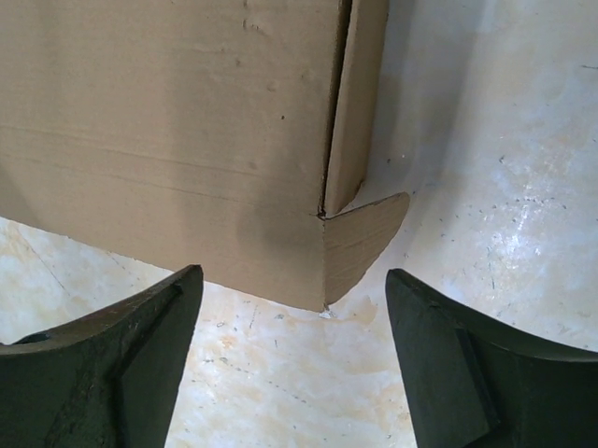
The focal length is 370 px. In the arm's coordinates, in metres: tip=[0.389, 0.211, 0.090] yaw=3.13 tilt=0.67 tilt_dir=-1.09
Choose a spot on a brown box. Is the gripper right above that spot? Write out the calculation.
Brown box: pixel (179, 133)
Where the gripper would land: (302, 263)
Offset right in the picture: about -0.055 m
Offset up in the picture: about 0.055 m
Picture right, in the arm's axes = (cos(yaw), sin(yaw)) = (cos(3.13), sin(3.13)) = (-1.000, 0.012)
Picture up, in the arm's axes = (-sin(yaw), cos(yaw)) = (-0.012, -1.000)
Move = offset right * picture right + offset up * picture up = -0.055 * (-1.000, 0.012) + 0.055 * (-0.012, -1.000) = (0.054, -0.056) m
Goal = tip + move = (0.389, 0.211) + (0.054, -0.056) = (0.443, 0.155) m
Distance to move = sqrt(0.054^2 + (-0.056)^2) = 0.078 m
Lined up (within 0.02 m)? 0.078 >= 0.02, so no
